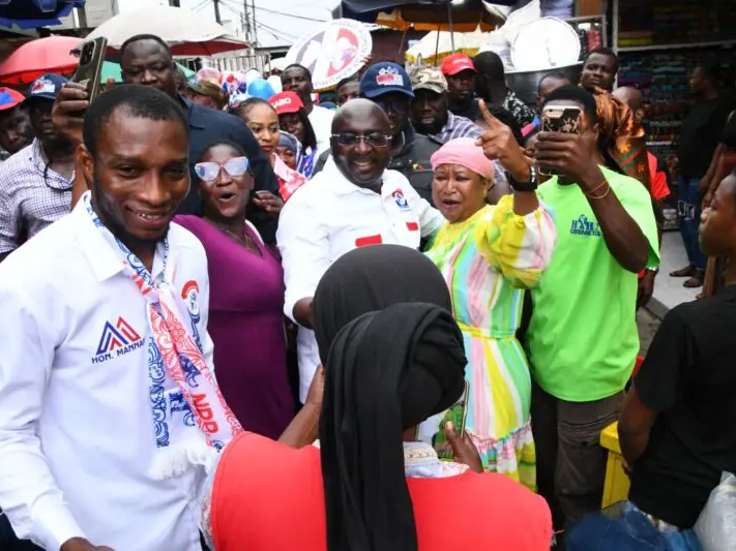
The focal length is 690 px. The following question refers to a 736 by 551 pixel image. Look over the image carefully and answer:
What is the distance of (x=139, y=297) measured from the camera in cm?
177

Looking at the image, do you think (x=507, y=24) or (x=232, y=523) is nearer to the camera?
(x=232, y=523)

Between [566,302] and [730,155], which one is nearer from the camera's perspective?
[566,302]

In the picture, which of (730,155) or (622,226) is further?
(730,155)

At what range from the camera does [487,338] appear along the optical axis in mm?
2680

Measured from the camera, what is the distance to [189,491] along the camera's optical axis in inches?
74.5

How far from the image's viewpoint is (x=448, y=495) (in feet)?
4.38

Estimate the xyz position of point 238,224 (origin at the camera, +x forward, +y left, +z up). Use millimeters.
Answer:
(2902, 547, 214)

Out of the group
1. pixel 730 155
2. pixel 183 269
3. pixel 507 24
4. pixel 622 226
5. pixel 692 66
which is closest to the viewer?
pixel 183 269

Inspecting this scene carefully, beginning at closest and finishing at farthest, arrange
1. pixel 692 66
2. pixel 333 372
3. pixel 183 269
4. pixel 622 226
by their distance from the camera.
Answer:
pixel 333 372 → pixel 183 269 → pixel 622 226 → pixel 692 66

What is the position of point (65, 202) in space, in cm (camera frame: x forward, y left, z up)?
(335, 148, 36)

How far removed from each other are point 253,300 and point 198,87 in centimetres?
491

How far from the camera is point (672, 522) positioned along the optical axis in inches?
91.1

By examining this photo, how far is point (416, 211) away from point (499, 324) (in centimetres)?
80

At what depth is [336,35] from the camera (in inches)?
335

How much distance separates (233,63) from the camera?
1875 cm

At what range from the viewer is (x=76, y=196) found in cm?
240

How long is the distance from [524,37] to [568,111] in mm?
6257

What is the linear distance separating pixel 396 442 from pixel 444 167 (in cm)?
182

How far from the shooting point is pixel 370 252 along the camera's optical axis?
5.23 feet

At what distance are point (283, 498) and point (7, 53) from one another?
12024 mm

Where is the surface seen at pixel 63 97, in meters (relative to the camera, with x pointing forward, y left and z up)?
(2.34, 1.04, 0.61)

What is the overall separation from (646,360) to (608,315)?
75 centimetres
